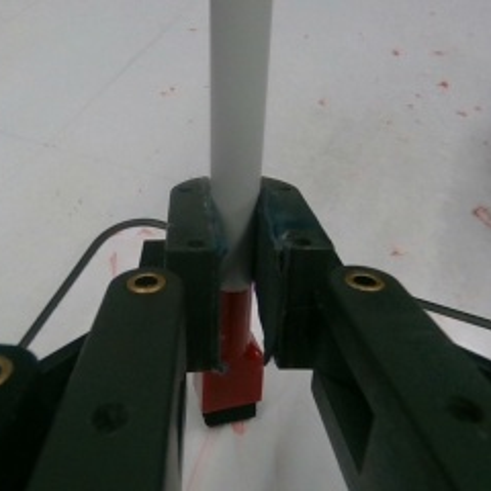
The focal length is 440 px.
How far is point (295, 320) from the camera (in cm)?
8.4
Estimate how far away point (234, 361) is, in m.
0.11
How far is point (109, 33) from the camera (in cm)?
28.0
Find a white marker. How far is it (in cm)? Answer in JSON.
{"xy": [238, 76], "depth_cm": 8.2}
